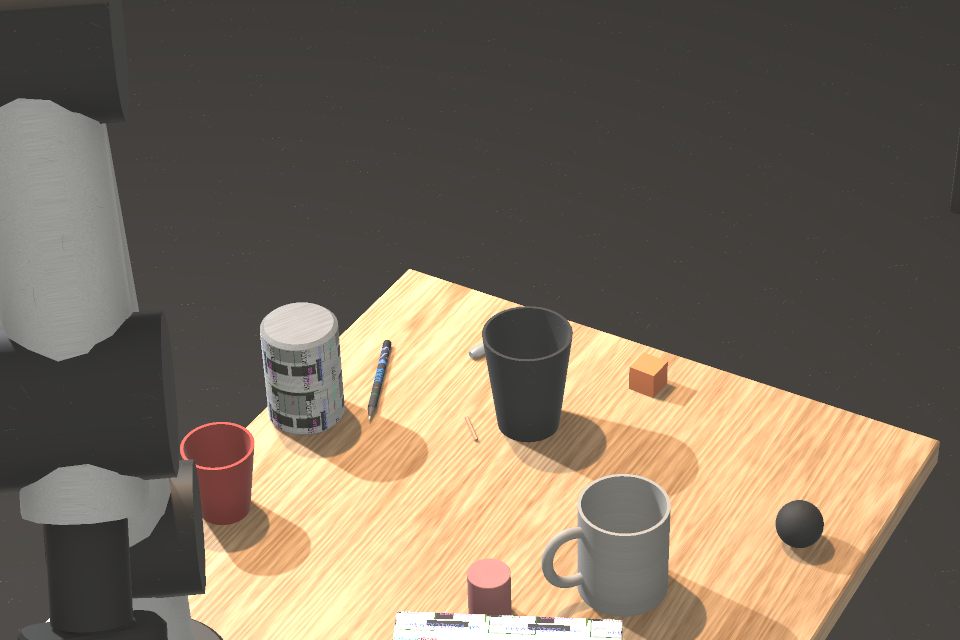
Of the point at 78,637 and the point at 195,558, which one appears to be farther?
the point at 195,558

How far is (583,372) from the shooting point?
2.169 m

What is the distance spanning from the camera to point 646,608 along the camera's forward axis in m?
1.895

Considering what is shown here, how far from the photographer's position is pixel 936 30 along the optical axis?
4.167 meters

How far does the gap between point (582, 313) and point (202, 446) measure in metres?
1.532

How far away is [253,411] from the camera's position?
3296 mm

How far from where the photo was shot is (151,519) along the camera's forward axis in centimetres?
165.8

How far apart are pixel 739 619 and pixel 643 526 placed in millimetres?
117

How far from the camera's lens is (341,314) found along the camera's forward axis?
348.7 centimetres

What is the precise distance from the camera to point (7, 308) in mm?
1340

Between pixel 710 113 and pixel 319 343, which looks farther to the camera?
pixel 710 113

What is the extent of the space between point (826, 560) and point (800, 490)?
95mm

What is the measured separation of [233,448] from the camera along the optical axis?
2.010 meters

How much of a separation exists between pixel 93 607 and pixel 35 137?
0.296 meters

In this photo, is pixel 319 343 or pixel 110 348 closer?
pixel 110 348

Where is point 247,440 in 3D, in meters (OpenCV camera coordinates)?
(-0.212, 0.110, 1.991)

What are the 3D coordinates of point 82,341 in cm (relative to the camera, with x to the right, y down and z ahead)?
(-24.2, 1.3, 133.3)
